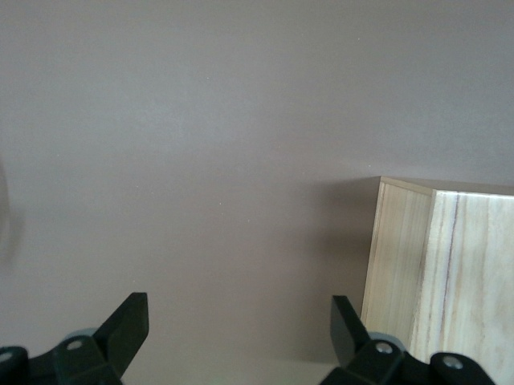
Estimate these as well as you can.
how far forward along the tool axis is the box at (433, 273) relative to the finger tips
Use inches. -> 9.3 inches.
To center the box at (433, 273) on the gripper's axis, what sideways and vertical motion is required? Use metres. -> 0.238 metres to the right; 0.060 metres down.
